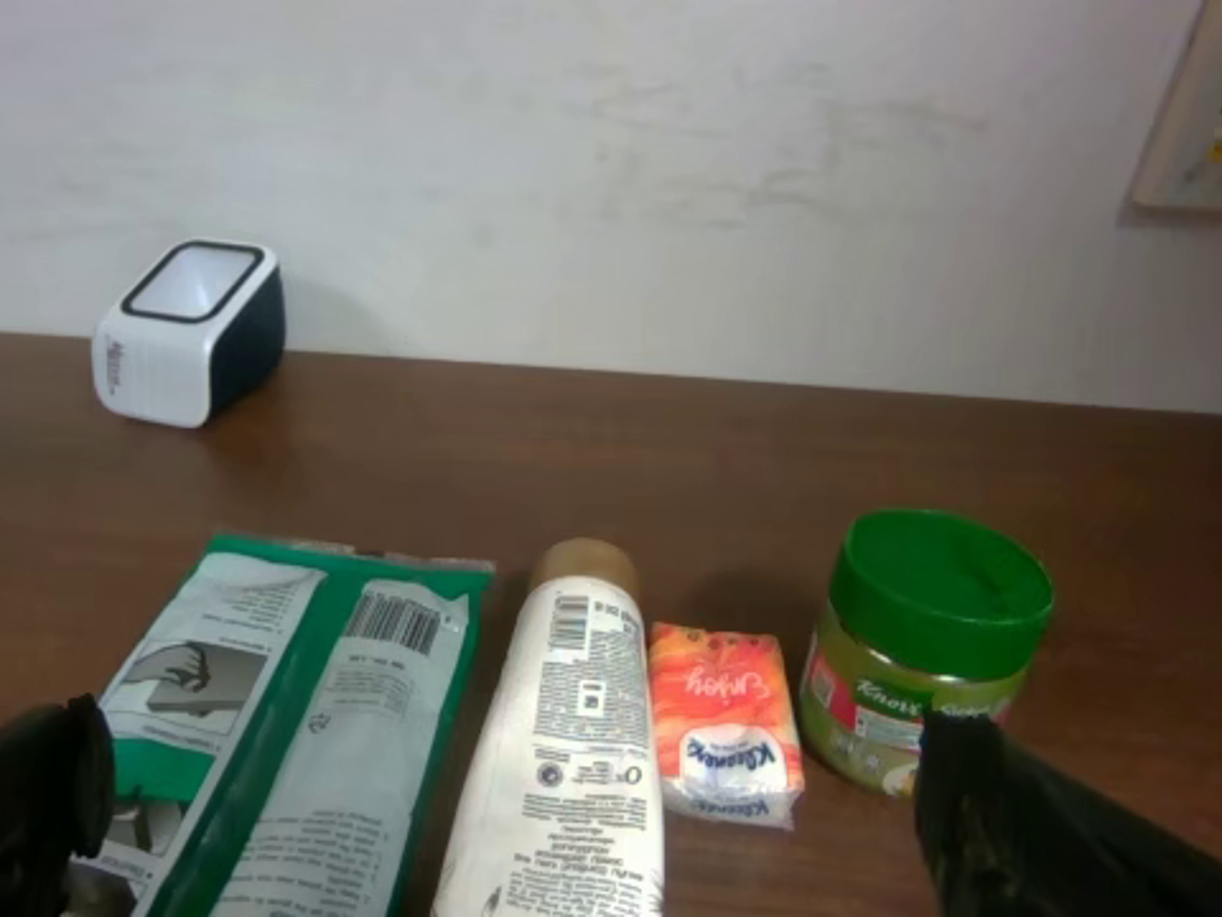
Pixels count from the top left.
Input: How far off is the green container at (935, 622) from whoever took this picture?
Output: 25.6 centimeters.
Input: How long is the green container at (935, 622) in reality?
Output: 10.0 centimeters.
